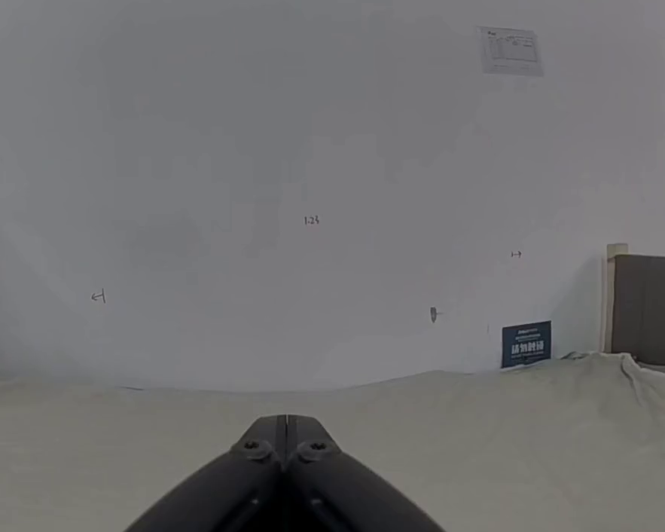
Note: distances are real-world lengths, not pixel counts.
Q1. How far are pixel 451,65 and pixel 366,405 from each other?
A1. 995 millimeters.

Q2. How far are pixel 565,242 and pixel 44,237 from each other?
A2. 1641 millimeters.

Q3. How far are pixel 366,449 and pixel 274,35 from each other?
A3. 1118 millimeters.

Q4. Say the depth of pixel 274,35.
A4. 1132 millimeters.

